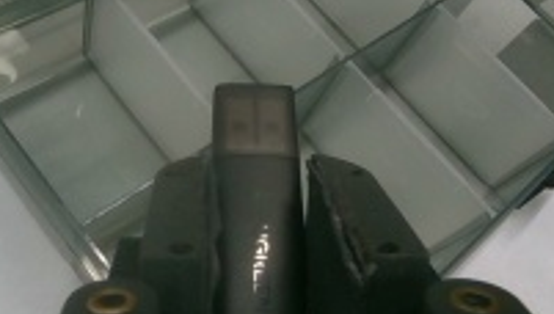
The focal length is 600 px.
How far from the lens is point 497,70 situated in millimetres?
213

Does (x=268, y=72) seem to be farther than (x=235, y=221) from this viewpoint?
Yes

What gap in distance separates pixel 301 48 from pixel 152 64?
0.052m

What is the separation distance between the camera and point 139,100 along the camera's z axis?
189 mm

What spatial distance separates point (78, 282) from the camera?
0.554 ft

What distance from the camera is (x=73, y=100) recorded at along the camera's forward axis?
7.62 inches

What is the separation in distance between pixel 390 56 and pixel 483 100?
3.6cm

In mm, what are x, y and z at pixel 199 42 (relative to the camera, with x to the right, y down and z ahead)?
(-30, -43, 224)

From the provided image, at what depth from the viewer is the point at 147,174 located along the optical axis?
192mm

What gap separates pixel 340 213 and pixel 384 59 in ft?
0.503

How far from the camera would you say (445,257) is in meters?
0.180

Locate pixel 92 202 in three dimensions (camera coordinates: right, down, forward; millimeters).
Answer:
(-58, 14, 181)

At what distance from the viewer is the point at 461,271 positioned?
21.8 centimetres

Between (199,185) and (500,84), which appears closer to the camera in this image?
(199,185)

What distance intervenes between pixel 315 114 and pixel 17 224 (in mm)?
104

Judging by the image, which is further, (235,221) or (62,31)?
(62,31)

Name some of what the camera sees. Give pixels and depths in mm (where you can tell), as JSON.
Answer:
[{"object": "open organizer box", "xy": [387, 75]}, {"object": "dark USB stick", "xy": [257, 254], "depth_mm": 90}]

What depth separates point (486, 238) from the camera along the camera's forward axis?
0.729 feet
